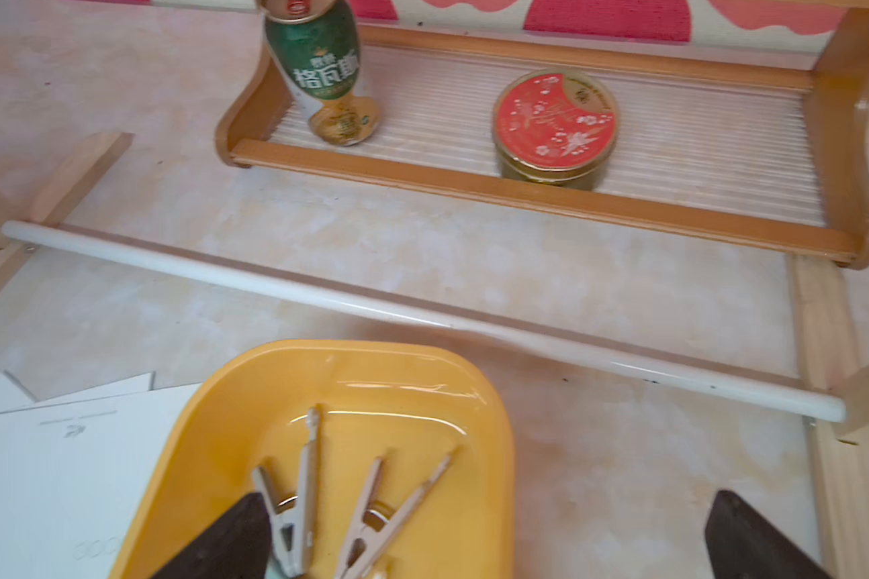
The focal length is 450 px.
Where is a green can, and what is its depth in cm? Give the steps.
Pixel: (313, 35)
Opposite edges: (280, 69), (360, 46)
Size in pixels = sqrt((360 - 280)^2 + (69 - 46)^2) = 83 px
True size ≈ 6.0 cm
Depth = focal length * true size / size in pixels = 450 * 6.0 / 83 = 32.5 cm
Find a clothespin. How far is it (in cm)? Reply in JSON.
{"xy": [357, 560], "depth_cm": 23.1}
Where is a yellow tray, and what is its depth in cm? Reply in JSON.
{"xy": [407, 404], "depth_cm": 27.4}
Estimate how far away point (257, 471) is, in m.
0.252
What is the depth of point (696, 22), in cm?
48.4
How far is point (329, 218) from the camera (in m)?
0.368
